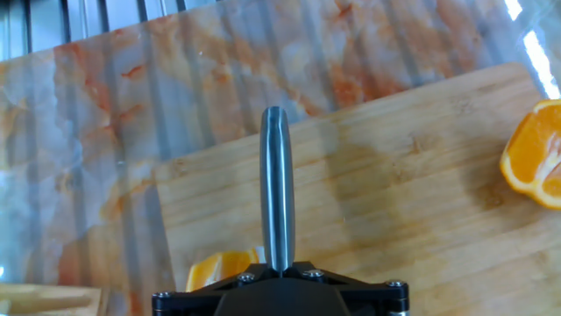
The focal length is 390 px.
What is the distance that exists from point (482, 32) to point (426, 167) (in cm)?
15.6

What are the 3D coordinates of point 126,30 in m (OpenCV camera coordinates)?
(-0.159, -0.135, 0.403)

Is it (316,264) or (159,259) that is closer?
(316,264)

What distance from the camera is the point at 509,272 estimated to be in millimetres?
301

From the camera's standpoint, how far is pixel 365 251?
1.024 feet

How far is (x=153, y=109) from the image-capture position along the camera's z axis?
14.78 inches

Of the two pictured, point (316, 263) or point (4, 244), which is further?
point (4, 244)

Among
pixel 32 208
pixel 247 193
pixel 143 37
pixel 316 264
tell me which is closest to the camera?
pixel 316 264

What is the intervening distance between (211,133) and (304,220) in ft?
0.393

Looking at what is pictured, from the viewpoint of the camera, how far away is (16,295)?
315 millimetres

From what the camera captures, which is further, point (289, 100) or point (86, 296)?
point (289, 100)

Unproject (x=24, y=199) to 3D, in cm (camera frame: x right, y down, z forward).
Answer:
(-23.2, 3.2, 35.5)

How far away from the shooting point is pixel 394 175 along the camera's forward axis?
1.078ft

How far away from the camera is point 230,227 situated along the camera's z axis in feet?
1.054

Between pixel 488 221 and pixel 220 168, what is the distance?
22.1 cm

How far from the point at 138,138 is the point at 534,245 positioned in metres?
0.344

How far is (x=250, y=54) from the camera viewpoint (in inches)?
15.25

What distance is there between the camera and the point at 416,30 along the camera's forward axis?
1.261 ft

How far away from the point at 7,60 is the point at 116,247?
0.232 metres

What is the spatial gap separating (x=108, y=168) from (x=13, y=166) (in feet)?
0.296

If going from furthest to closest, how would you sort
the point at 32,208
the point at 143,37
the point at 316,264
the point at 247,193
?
the point at 143,37 > the point at 32,208 > the point at 247,193 > the point at 316,264

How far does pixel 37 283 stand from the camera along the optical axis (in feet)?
1.090

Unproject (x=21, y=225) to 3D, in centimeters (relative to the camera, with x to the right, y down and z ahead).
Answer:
(-23.0, 5.4, 34.8)
